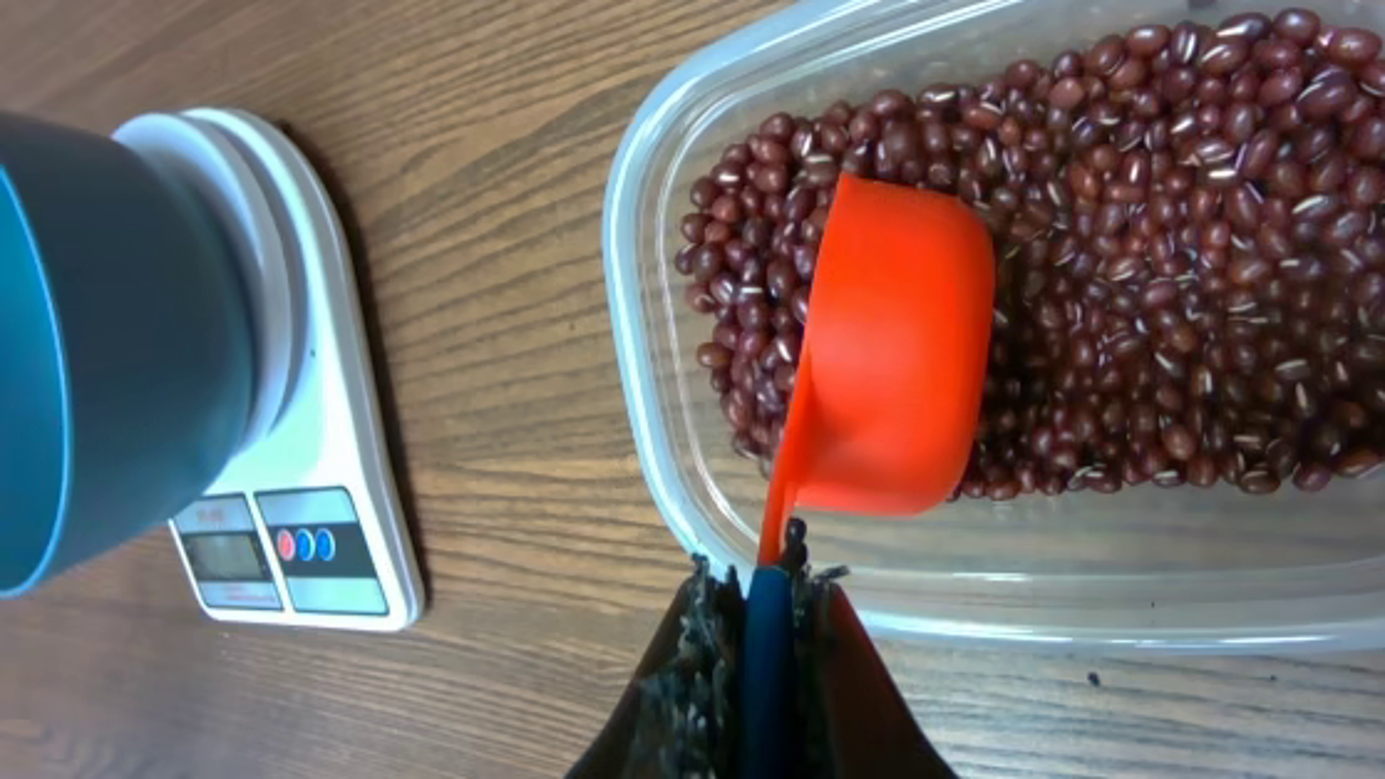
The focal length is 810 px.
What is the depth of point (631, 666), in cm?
27.7
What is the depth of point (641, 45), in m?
0.247
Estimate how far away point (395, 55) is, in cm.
30.0
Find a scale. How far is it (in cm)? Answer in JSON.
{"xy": [294, 547], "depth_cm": 33.2}
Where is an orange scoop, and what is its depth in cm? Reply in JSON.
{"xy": [879, 427], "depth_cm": 13.1}
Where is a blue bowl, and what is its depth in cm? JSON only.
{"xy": [125, 303], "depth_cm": 24.1}
